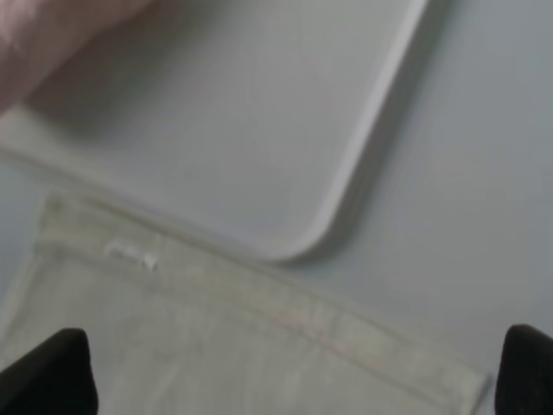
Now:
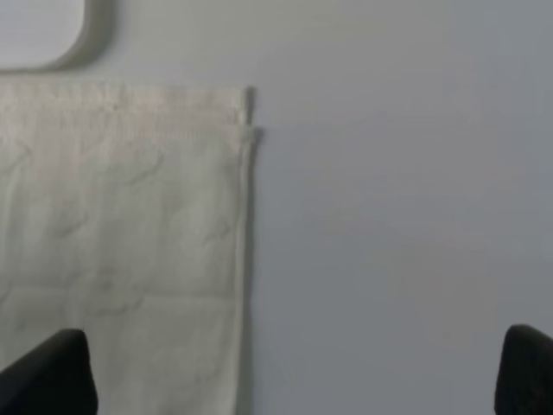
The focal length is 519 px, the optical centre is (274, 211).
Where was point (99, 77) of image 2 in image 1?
[313, 281]
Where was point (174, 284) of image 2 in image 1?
out of view
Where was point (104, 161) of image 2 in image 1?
[282, 388]
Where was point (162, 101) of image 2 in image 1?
[377, 346]
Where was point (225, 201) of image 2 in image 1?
out of view
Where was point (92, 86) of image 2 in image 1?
[301, 288]
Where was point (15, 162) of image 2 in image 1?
[176, 341]
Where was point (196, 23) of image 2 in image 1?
[456, 269]
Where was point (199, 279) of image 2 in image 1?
out of view
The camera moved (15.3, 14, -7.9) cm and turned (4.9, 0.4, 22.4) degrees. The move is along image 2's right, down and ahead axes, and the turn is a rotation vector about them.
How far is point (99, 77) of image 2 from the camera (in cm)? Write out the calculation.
Same point in image 1: (313, 281)
Lens distortion: small
Without the rotation = (313, 281) rotated by (-4.9, -0.4, -22.4) degrees = (343, 306)
Parallax in x = 343 - 99 = 244 px
Pixels from centre = 343 - 274 = 69 px
Depth = (focal length * move right - pixels from centre * move ahead) / parallax = (519 * 15.3 - 69 * (-7.9)) / 244 = (7940.7 - (-545.1)) / 244 = 8485.8 / 244 = 34.8 cm
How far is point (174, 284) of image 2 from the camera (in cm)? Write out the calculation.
Same point in image 1: out of view, so can't triangulate
Depth by eye: about 32.8 cm
